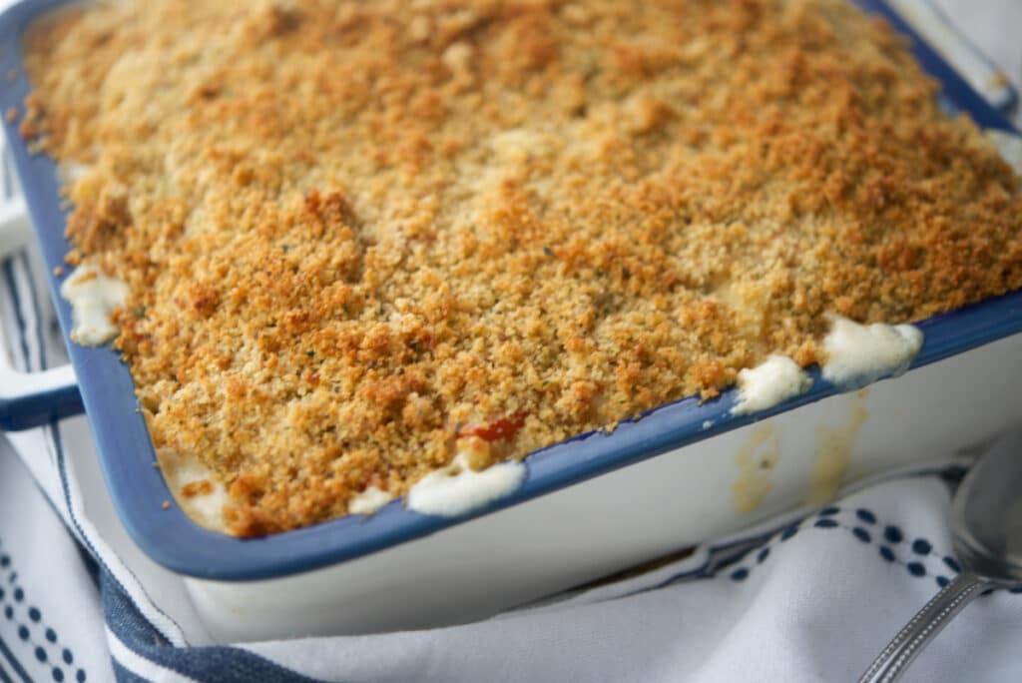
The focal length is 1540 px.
The object referred to as the white cheese sauce drip at x=464, y=487 is roughly 3 centimeters long.
The distance between the camera and the melted cheese at x=92, y=305 comes out to 41 centimeters.
A straight line from the white cheese sauce drip at x=464, y=487 to the melted cheese at x=92, y=305 would be 12 centimeters long.
